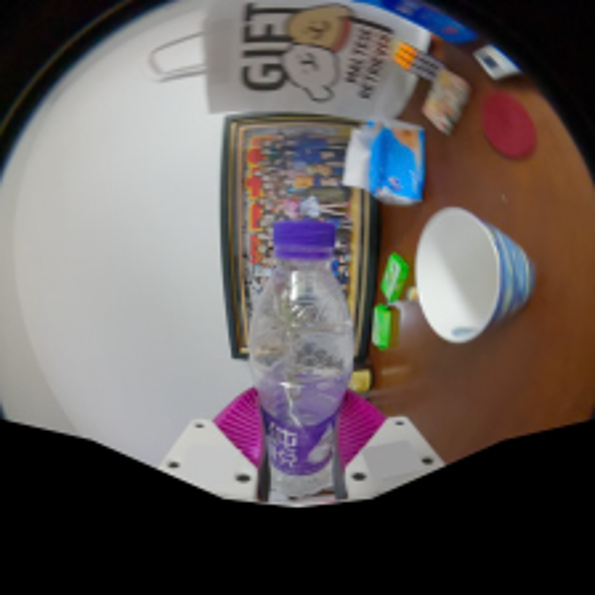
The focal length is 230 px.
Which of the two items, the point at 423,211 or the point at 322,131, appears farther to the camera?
the point at 322,131

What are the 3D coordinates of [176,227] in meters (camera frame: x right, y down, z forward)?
(-0.314, -0.177, 0.518)

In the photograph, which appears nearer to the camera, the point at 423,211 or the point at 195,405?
the point at 423,211

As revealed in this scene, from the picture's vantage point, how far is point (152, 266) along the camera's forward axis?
0.544 m

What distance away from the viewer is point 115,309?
0.573 meters

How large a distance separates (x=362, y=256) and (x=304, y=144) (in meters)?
0.279

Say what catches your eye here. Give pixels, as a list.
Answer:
- water bottle (309, 341)

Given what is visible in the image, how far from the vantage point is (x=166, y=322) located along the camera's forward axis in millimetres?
593

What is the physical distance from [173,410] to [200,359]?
0.297 m

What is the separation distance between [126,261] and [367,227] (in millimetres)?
655

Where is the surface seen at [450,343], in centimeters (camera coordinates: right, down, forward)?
(20.6, 6.5, 26.3)

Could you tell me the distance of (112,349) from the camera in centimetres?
61.4

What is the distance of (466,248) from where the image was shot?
0.492 feet

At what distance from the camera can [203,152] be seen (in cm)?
46.3

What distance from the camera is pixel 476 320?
143 millimetres

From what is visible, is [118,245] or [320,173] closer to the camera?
[320,173]

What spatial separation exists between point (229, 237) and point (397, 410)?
507mm

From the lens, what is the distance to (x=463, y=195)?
0.699 ft
